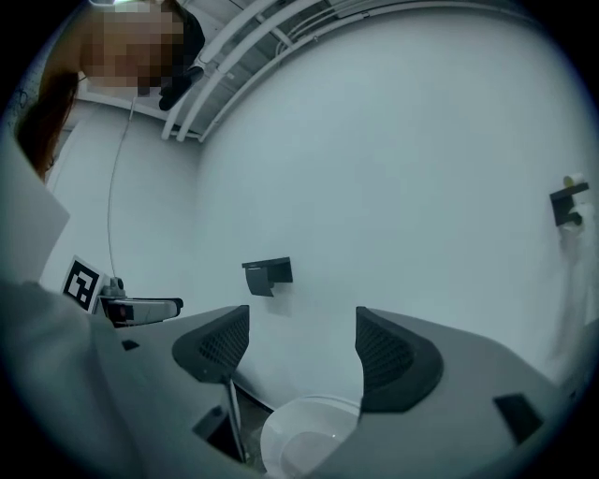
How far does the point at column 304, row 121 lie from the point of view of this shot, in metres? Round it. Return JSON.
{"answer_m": 0.52}
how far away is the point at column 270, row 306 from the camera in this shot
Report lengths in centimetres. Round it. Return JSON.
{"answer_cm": 59}
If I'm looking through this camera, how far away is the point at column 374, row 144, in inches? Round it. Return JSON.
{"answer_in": 14}
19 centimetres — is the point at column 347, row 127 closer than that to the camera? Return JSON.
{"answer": false}
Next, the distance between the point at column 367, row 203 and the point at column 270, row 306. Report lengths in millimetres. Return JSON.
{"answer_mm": 557}
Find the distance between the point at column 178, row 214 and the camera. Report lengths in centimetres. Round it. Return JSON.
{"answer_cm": 110}
